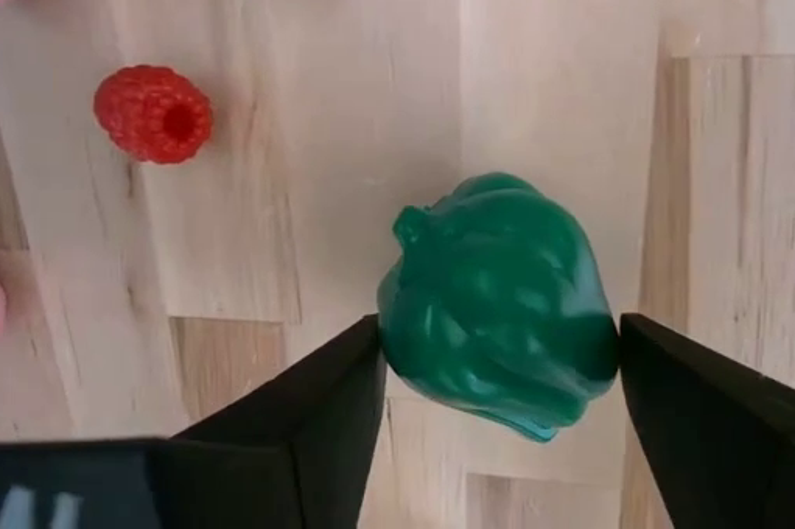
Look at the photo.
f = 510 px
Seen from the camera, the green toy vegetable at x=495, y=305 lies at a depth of 8.8cm.
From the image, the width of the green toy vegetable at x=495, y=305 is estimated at 4.6cm.
